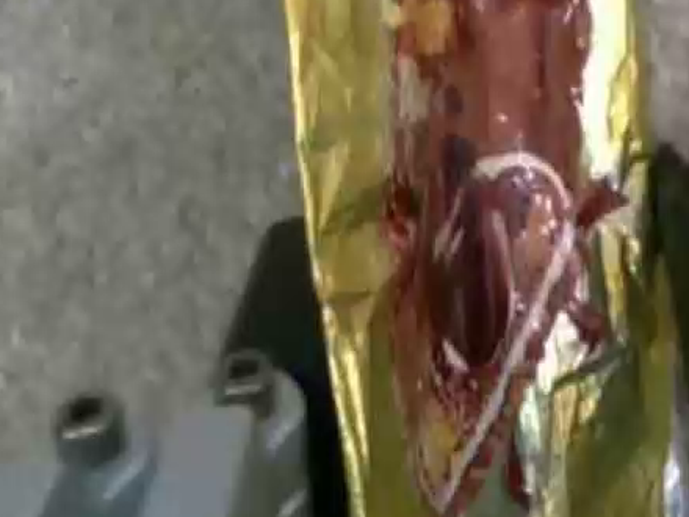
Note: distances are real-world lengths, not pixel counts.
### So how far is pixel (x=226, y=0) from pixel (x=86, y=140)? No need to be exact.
1 inch.

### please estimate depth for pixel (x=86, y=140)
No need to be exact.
5 inches.

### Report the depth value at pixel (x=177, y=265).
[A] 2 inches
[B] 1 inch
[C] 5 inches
[C] 5 inches

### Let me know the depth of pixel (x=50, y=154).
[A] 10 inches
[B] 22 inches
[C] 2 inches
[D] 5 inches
[D] 5 inches

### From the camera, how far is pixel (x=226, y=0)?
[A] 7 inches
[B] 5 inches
[B] 5 inches

